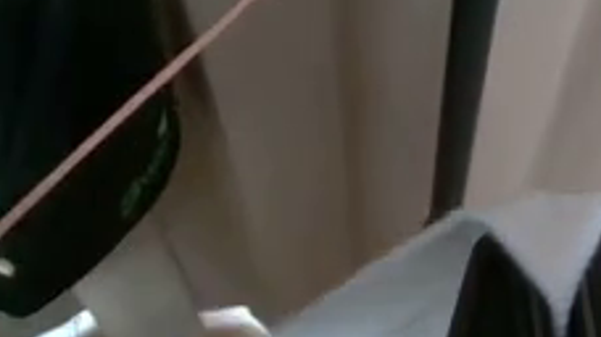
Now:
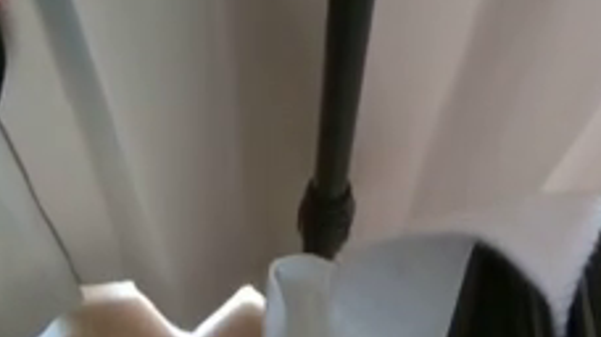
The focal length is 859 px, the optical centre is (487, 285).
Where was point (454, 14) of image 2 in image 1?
[550, 53]
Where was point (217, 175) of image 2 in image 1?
[326, 215]
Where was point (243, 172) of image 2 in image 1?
[350, 211]
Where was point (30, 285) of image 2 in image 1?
[156, 324]
